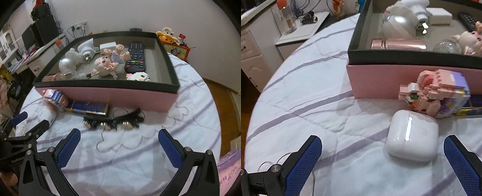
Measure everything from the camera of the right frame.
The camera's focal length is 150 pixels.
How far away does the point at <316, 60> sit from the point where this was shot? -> Its depth is about 20 centimetres.
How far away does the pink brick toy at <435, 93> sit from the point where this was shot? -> Its depth is about 10 centimetres.
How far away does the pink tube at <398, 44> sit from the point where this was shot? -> Its depth is about 13 centimetres.
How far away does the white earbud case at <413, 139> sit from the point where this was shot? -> Its depth is about 11 centimetres.
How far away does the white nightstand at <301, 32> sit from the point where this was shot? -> Its depth is about 85 centimetres.
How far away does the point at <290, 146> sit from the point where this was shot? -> Its depth is about 13 centimetres.
